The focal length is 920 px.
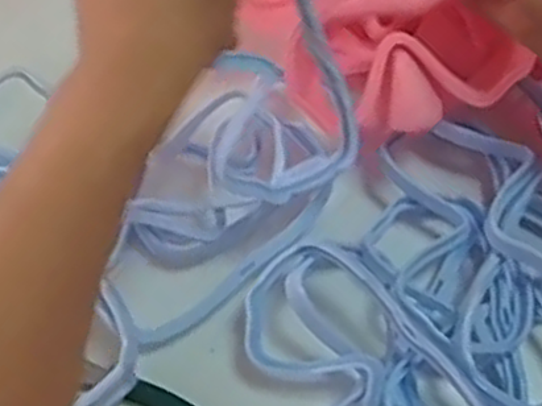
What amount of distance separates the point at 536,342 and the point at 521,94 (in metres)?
0.153

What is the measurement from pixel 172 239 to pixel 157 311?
4.4 cm

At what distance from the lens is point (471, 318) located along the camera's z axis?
0.515 metres

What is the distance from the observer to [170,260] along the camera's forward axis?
534 mm

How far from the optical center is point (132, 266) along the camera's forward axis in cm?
53.9

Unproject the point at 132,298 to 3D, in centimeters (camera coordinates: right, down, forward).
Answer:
(-8.1, 5.5, 53.5)

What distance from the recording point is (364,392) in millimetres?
480

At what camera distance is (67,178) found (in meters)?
0.345

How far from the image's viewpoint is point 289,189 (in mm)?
489

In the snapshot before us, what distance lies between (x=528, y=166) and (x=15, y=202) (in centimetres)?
30.7

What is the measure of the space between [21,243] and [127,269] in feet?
0.691

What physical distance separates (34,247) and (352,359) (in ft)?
0.695

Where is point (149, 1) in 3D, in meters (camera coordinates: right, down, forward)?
(-0.049, -0.081, 0.362)

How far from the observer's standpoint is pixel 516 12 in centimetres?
47.1

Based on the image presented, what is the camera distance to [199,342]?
20.38 inches

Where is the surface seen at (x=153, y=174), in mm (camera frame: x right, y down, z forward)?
(-69, -17, 536)

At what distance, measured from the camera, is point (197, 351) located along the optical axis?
0.515m
